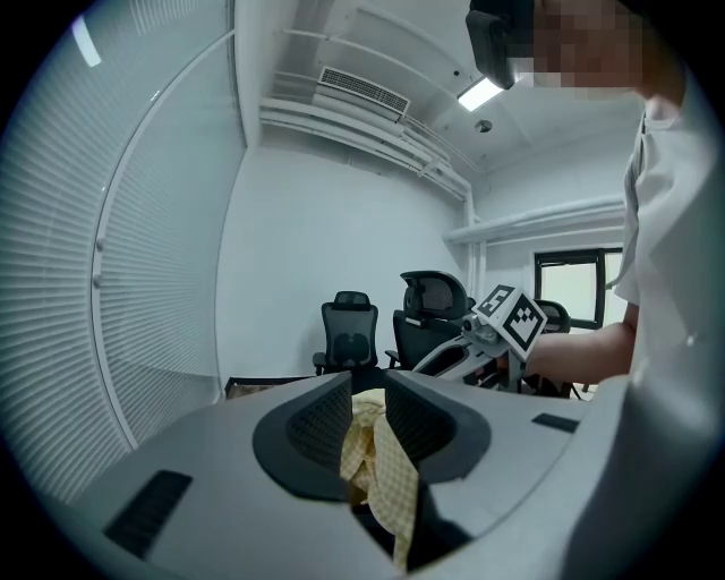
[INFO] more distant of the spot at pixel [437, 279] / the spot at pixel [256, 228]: the spot at pixel [256, 228]
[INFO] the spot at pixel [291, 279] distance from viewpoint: 5 ft
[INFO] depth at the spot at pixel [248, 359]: 4 ft
